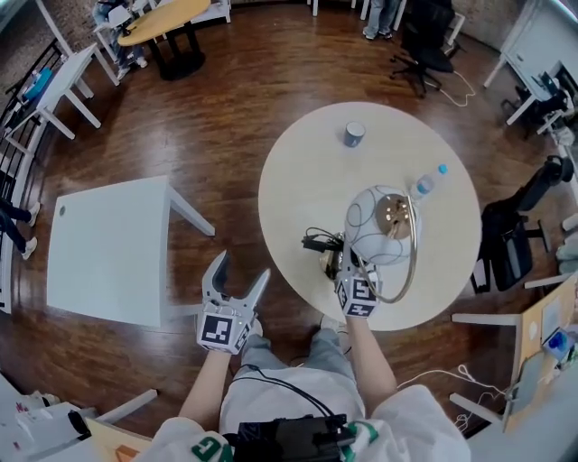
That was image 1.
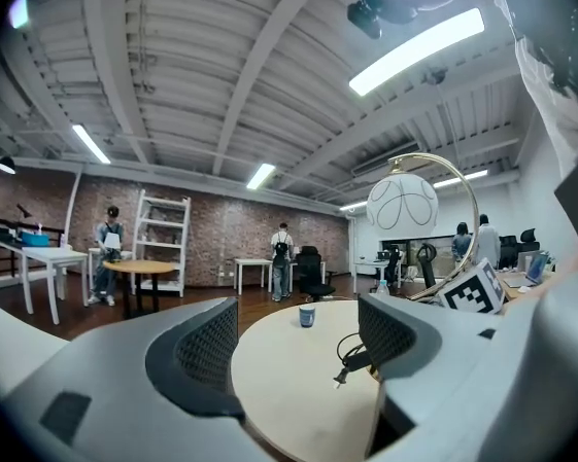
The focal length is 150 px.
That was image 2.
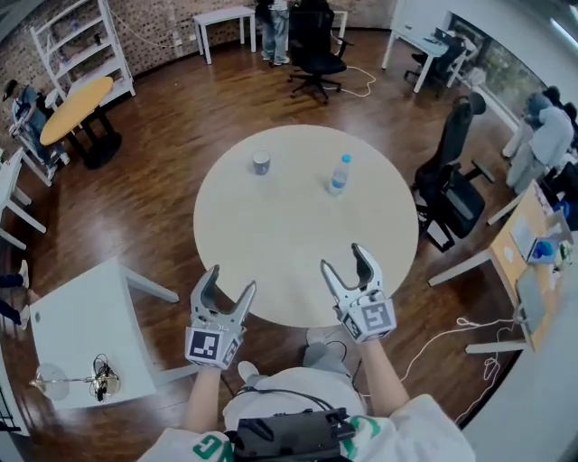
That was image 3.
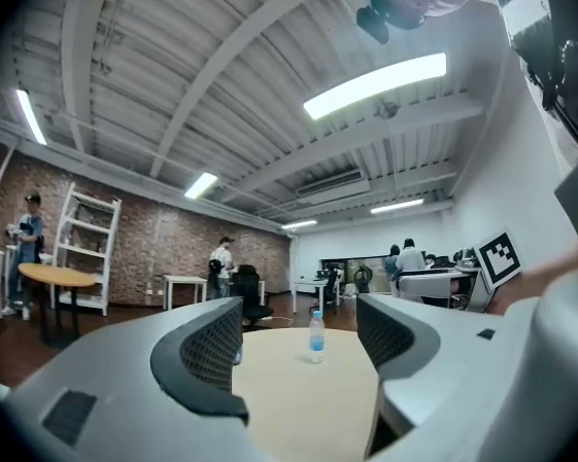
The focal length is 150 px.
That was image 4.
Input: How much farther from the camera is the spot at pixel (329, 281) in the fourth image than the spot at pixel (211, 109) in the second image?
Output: 5.9 ft
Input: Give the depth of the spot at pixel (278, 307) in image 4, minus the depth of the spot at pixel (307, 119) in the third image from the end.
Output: 6.7 ft
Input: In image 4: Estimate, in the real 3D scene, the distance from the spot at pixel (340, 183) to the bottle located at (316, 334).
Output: About 9.3 ft
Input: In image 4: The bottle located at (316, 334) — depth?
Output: About 1.9 ft
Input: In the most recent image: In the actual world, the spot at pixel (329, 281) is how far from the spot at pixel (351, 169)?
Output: About 8.6 ft
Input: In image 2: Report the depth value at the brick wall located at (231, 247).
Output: About 13.2 ft
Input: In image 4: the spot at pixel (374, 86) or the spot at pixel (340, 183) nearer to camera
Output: The spot at pixel (374, 86)
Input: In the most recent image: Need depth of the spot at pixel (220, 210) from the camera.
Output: About 14.3 ft
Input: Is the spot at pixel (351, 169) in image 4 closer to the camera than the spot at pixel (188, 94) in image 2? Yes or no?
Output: No
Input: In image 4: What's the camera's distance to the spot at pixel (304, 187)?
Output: About 11.1 ft
